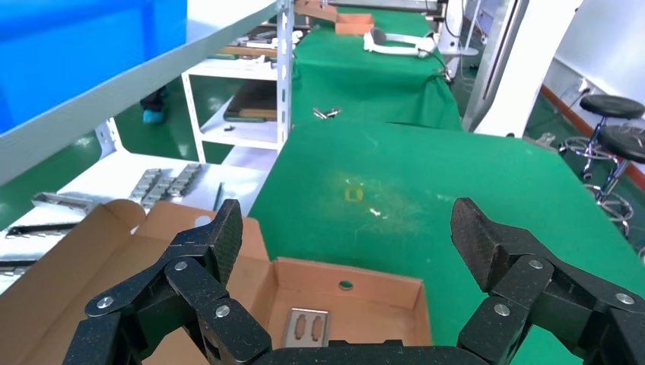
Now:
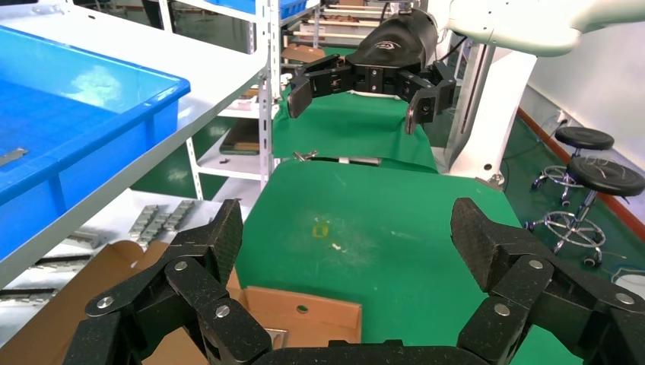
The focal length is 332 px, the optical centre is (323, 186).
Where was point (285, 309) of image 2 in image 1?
[324, 285]
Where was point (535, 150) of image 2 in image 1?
[552, 122]
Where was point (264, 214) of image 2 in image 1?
[285, 176]
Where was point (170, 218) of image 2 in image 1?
[175, 183]
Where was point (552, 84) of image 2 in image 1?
[574, 51]
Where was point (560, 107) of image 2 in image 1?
[583, 75]
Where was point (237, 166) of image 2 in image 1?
[244, 133]
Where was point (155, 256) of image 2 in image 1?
[161, 220]
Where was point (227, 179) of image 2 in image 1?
[233, 147]
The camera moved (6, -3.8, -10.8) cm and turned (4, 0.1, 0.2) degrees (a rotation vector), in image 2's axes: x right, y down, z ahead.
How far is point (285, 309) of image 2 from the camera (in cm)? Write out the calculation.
Same point in image 1: (324, 285)
Lens distortion: small
Without the rotation = (324, 285) rotated by (-4, -0.1, -0.2) degrees = (324, 311)
Parallax in x = 324 − 285 = 39 px
Pixels from centre = 324 − 323 = 1 px
Depth = (focal length × move right − pixels from centre × move ahead) / parallax = (332 × 6 − 1 × (-10.8)) / 39 = (1992 − (-10.8)) / 39 = 2002.8 / 39 = 51.4 cm
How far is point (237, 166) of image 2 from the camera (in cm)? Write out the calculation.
Same point in image 1: (244, 133)
Lens distortion: small
Without the rotation = (244, 133) rotated by (-4, -0.1, -0.2) degrees = (244, 157)
Parallax in y = 157 − 166 = -9 px, too small to triangulate
Estimated depth ≈ 181.2 cm
